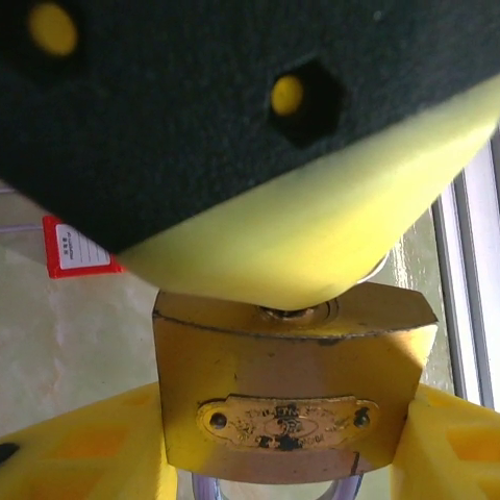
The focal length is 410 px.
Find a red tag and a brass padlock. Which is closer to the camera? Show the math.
Red tag: at (78, 250), depth ≈ 24.6 cm
Brass padlock: at (294, 354), depth ≈ 6.4 cm
Compare the depths: 6.4 < 24.6
Closer: brass padlock
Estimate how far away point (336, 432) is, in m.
0.074
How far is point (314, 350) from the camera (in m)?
0.064
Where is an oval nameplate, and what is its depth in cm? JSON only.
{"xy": [289, 422], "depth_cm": 7.1}
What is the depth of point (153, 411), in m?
0.074
